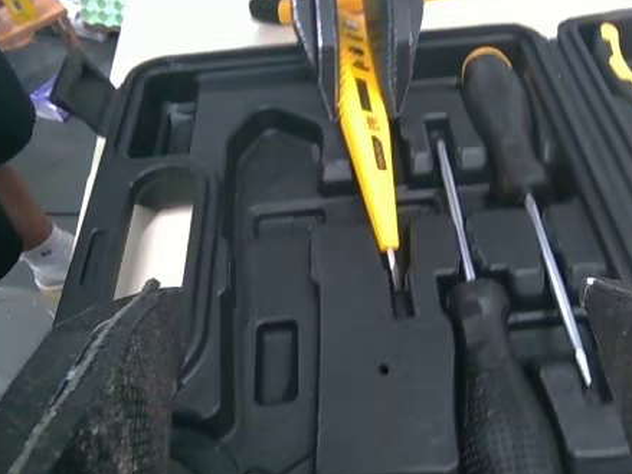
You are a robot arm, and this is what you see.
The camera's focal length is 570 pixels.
<question>Guess how far the spot at (491, 441) is from the lens. Reply in plain English.</question>
<answer>The spot at (491, 441) lies at roughly 5.7 in from the camera.</answer>
<question>If I drew a straight line from the spot at (550, 389) to the spot at (540, 56), how long would it be? Reply in plain English.</question>
<answer>Taking depth into account, the spot at (550, 389) and the spot at (540, 56) are 5.7 in apart.</answer>
<question>What depth would a depth sensor at the camera report for the spot at (539, 460)? Reply in plain English.</question>
<answer>From the lens, the spot at (539, 460) is about 5.5 in away.</answer>
<question>Estimate how far the spot at (491, 441) lies from the spot at (28, 208) in the physical scene. Reply in plain English.</question>
<answer>The spot at (28, 208) and the spot at (491, 441) are 35.6 in apart.</answer>
<question>How far does the camera sit from the spot at (550, 389)? Reply in plain English.</question>
<answer>Along the camera's viewing axis, the spot at (550, 389) is 6.1 in out.</answer>
<question>Depth of the spot at (28, 208) from the viewer? Reply in plain English.</question>
<answer>From the look of it, the spot at (28, 208) is 35.4 in from the camera.</answer>
<question>Nearer to camera: the spot at (540, 56), or the spot at (626, 342)? Reply in plain English.</question>
<answer>Checking the spot at (540, 56) against the spot at (626, 342), the one with less depth is the spot at (626, 342).</answer>
<question>Please determine how far apart the spot at (356, 411) and the spot at (539, 460) are. Reply in plain English.</question>
<answer>Between the spot at (356, 411) and the spot at (539, 460), the distance is 2.0 in.</answer>
